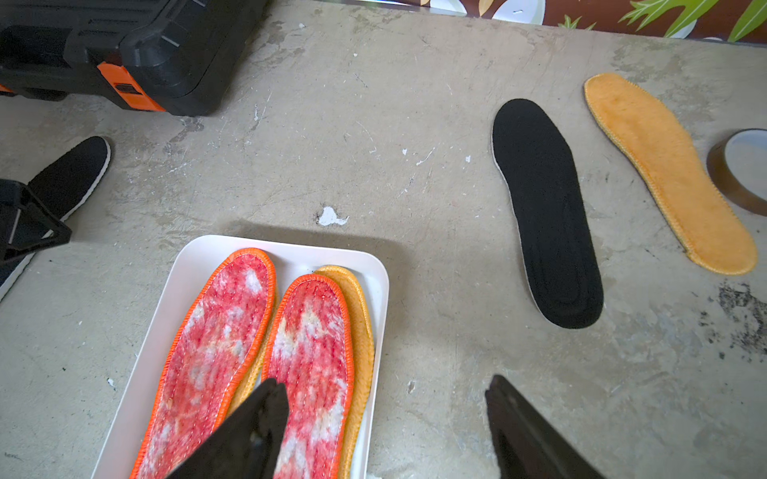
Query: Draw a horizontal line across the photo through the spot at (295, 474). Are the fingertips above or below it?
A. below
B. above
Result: B
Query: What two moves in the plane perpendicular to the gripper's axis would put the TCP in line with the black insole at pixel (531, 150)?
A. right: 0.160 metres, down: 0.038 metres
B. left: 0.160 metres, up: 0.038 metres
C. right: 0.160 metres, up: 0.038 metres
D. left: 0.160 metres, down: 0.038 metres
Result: C
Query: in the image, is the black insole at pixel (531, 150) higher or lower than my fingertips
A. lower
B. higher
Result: B
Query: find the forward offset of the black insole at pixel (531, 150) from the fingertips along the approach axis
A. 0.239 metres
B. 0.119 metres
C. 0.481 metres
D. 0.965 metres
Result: A
